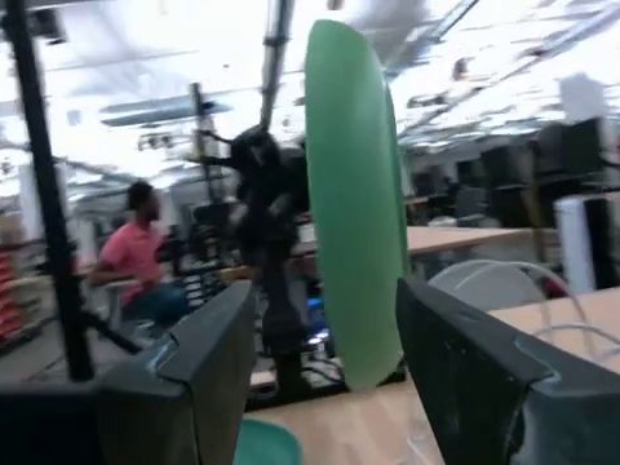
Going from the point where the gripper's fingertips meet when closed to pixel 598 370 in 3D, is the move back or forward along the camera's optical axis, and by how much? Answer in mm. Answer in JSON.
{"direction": "back", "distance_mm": 46}

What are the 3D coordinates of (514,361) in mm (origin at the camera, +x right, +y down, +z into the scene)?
(31, 20, 65)

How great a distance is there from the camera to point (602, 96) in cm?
406.8

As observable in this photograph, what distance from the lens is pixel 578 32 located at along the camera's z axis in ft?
14.33

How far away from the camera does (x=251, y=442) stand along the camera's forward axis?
60.5 centimetres

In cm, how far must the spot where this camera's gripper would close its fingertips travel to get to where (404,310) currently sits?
2.1

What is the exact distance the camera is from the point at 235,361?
0.289ft

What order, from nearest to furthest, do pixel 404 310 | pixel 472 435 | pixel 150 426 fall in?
pixel 150 426
pixel 472 435
pixel 404 310

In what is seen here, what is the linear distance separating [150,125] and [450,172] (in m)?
3.57

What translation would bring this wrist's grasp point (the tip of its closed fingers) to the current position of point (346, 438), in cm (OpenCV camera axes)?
(5.0, 28.1, 50.2)

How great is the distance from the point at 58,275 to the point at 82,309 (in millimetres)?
68

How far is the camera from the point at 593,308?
40.67 inches

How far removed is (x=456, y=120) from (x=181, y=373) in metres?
5.39

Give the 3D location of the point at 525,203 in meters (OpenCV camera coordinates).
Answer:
(1.961, -0.267, 3.956)

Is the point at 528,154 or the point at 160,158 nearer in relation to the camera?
the point at 528,154

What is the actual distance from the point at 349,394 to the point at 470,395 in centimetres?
73.3

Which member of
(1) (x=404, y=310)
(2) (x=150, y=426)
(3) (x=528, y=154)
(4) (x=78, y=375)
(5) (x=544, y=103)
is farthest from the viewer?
(5) (x=544, y=103)

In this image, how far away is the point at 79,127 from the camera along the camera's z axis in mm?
4503

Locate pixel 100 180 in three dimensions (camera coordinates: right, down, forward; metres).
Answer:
(-2.385, -0.596, 4.589)

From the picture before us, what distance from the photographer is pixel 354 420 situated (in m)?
0.66

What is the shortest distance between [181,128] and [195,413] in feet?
16.99

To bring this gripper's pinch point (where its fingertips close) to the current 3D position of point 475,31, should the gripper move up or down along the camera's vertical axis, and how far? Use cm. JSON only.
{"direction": "up", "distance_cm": 211.5}

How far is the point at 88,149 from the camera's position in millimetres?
4562

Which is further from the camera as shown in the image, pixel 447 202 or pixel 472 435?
pixel 447 202

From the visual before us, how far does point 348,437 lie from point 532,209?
3.85 m

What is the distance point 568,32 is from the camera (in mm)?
4422

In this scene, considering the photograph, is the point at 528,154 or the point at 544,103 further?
the point at 544,103
